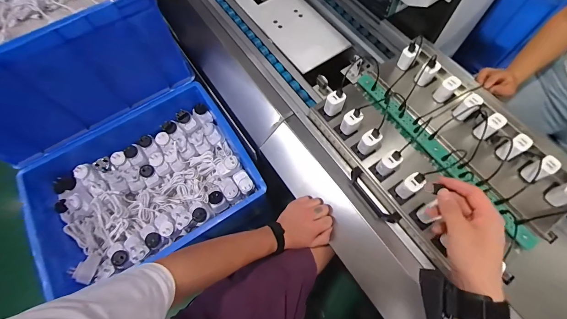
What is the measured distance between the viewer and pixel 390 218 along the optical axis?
557mm

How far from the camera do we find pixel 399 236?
21.62 inches

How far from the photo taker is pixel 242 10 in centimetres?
85.5

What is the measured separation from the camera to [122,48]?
70.7 cm

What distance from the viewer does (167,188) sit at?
78.1cm

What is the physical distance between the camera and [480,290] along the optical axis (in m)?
0.327

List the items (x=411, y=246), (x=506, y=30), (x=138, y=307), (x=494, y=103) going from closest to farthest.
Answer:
(x=138, y=307)
(x=411, y=246)
(x=494, y=103)
(x=506, y=30)

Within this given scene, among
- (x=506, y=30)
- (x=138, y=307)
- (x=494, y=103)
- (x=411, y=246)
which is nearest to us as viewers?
(x=138, y=307)

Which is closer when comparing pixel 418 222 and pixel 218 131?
pixel 418 222

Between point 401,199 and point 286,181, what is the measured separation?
25.6 cm

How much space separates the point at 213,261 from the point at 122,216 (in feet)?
1.330

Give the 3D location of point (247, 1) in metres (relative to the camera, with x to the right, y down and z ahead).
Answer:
(-0.116, -0.512, 0.881)

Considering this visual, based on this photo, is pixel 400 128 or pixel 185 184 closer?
pixel 400 128

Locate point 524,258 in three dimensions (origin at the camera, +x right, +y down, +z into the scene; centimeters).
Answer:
(52.4, 21.6, 59.4)

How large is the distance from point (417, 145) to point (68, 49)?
0.805 meters

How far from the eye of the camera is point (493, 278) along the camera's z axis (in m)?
0.330

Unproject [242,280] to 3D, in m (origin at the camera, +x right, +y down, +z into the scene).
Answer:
(-0.085, 0.254, 0.571)

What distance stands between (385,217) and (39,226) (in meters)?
0.813

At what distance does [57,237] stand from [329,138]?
0.735m

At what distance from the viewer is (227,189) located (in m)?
0.729

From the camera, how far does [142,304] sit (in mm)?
327

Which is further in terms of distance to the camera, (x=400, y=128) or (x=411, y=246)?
(x=400, y=128)

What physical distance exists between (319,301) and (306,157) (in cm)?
67.2
